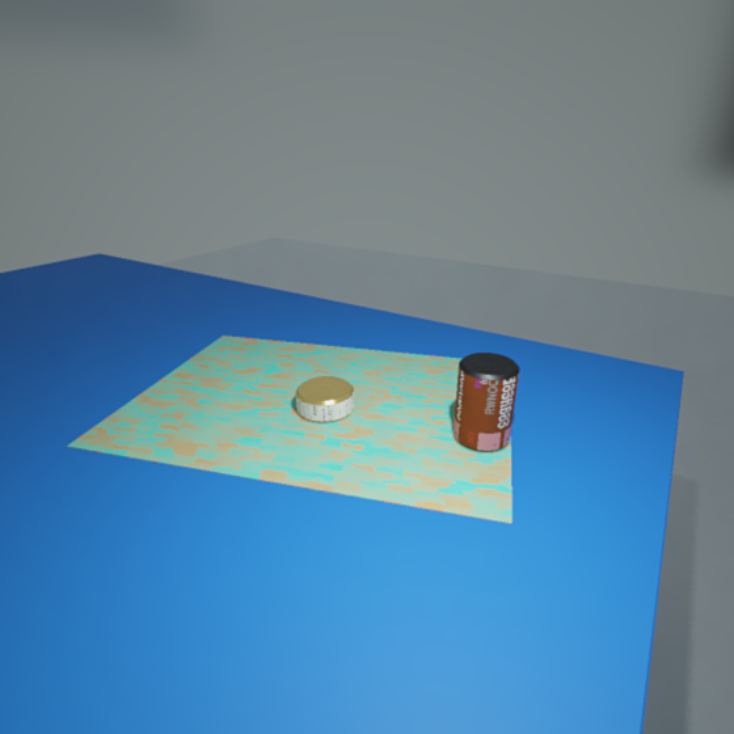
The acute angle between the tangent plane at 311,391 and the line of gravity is 90 deg.
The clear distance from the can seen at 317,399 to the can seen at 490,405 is 149 millimetres.
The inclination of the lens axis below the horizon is 26 deg.
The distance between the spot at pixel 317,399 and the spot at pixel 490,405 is 237 millimetres.
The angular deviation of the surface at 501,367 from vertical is 89 deg.
